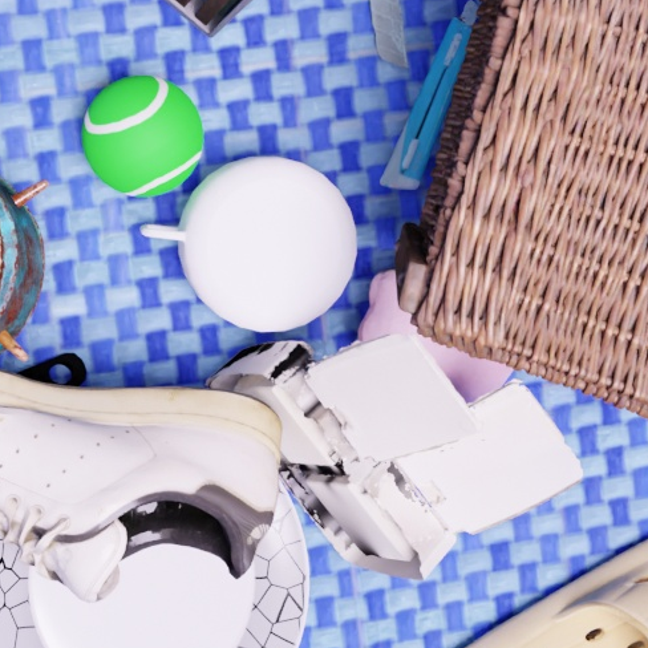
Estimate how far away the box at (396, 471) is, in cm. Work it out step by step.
Opposite edges: (246, 348), (425, 576)
Real span: about 15.1 cm
Span in pixels = sqrt((425 - 246)^2 + (576 - 348)^2) = 290 px
Focal length: about 1220 px
Distance = focal length * real span / span in pixels = 1220 * 15.1 / 290 = 63.5 cm
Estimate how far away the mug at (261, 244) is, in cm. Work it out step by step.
Opposite edges: (208, 174), (329, 309)
Real span: about 9.9 cm
Span in pixels = sqrt((329 - 208)^2 + (309 - 174)^2) = 181 px
Distance = focal length * real span / span in pixels = 1220 * 9.9 / 181 = 66.7 cm
